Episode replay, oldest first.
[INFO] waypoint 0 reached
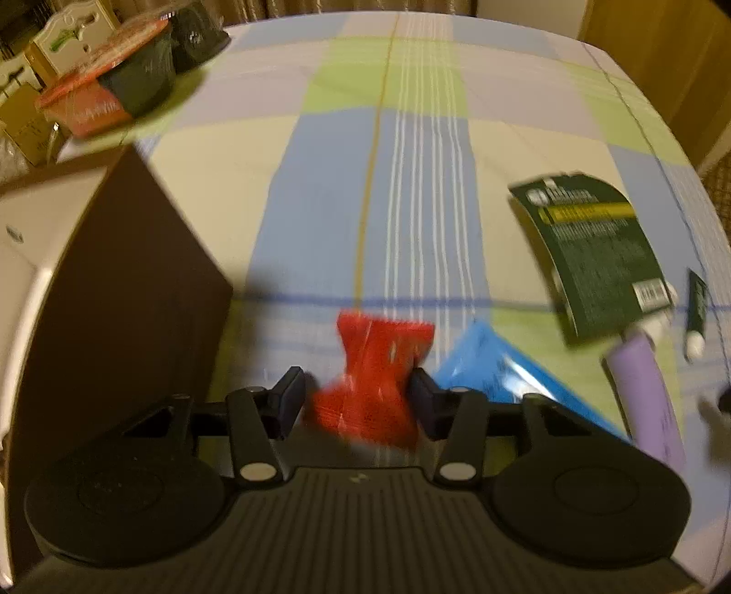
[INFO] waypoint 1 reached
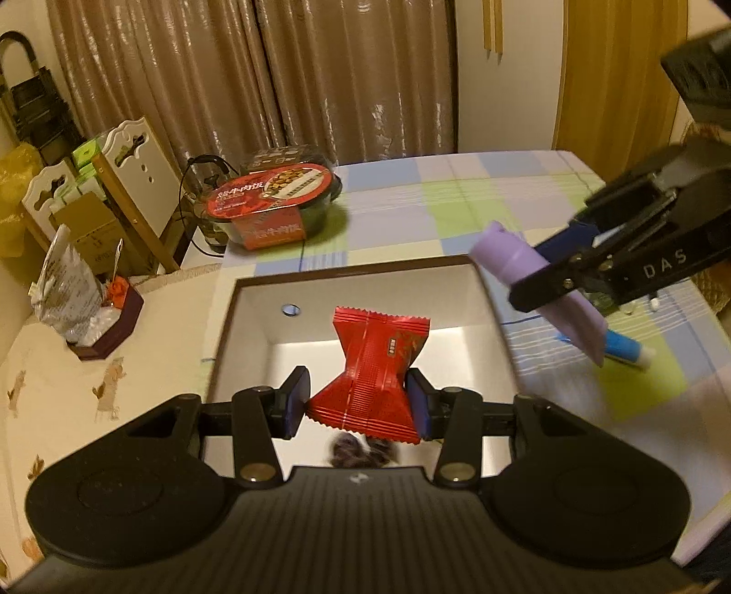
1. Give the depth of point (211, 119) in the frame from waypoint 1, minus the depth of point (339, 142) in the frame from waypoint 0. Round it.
1.06 m.
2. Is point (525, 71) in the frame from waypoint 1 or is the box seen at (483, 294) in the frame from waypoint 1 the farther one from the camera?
Point (525, 71) in the frame from waypoint 1.
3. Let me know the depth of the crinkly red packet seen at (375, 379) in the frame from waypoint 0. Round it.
0.13 m.
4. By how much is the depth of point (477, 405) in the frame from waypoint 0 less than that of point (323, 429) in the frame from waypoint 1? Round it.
0.24 m.
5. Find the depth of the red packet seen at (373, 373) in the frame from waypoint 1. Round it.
0.14 m.
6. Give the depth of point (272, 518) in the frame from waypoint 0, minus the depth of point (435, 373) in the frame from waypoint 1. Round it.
-0.32 m.
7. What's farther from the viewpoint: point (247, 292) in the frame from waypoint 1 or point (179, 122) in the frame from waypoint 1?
Point (179, 122) in the frame from waypoint 1.
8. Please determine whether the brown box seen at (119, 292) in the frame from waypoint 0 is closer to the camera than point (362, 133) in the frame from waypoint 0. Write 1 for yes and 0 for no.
1
